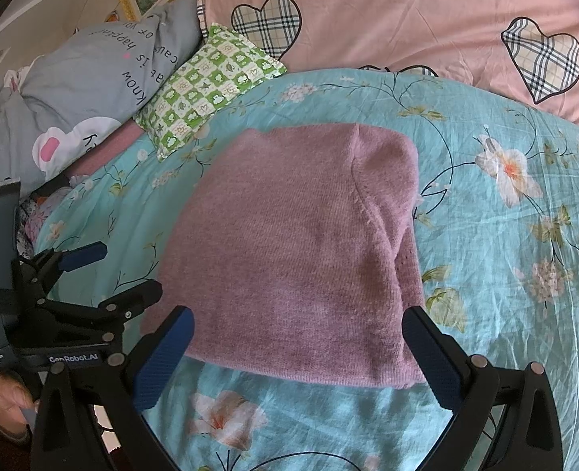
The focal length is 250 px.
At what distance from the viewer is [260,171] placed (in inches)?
9.25

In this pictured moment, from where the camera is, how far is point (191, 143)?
47.1 cm

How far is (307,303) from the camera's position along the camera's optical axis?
15.3 cm

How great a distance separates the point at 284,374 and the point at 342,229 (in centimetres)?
10.8

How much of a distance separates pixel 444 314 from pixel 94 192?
62.9 centimetres

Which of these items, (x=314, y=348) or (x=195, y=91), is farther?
(x=195, y=91)

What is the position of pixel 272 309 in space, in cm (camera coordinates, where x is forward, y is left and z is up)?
(16.3, 1.2, -5.0)

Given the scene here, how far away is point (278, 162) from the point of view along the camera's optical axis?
24.6 cm

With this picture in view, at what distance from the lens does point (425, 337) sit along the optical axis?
2.98 inches

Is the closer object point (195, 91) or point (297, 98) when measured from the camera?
point (297, 98)

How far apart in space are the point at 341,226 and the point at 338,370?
0.099m

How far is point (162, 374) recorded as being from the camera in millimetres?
69

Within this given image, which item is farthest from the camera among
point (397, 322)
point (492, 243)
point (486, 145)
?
point (486, 145)

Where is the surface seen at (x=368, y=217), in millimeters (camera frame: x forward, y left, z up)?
(171, -57, 13)

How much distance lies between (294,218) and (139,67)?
574 mm

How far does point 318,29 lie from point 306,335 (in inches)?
21.15

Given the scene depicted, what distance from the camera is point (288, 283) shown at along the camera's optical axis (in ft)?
0.532

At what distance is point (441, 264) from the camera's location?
18.7cm

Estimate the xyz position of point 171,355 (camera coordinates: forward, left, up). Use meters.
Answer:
(0.079, 0.046, -0.046)

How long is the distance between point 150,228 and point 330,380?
1.041 feet

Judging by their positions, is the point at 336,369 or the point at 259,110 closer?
the point at 336,369

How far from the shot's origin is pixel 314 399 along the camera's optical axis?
0.149 meters

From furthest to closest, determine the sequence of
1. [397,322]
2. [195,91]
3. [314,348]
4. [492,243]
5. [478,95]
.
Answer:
[195,91] → [478,95] → [492,243] → [314,348] → [397,322]
